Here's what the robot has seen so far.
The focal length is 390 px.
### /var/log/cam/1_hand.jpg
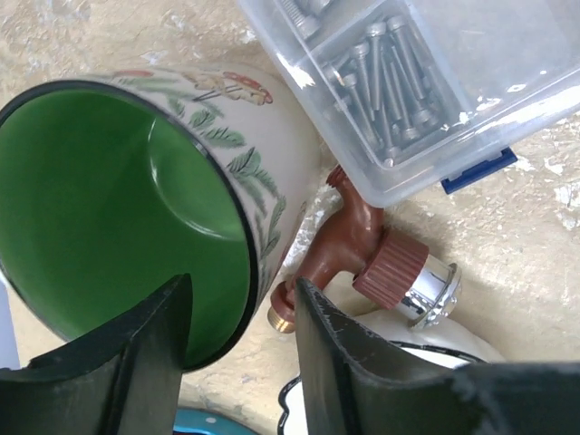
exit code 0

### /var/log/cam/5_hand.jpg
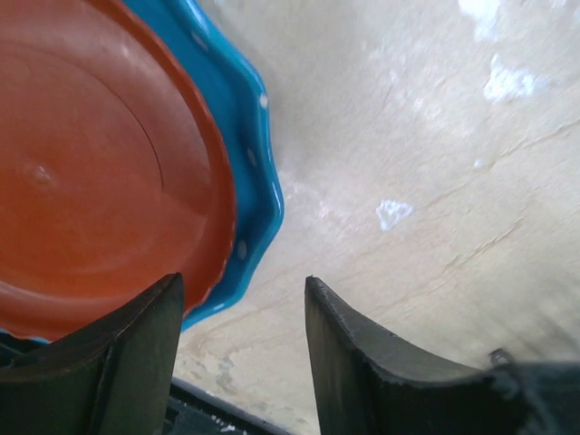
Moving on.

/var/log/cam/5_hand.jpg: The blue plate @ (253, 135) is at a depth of 0.14 m.
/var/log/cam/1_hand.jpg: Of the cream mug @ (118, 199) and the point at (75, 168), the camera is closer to the point at (75, 168).
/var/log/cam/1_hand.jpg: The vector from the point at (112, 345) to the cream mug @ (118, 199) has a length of 0.12 m.
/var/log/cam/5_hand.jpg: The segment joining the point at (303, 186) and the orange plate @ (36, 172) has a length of 0.12 m.
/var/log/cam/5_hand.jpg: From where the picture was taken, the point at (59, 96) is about 0.14 m away.
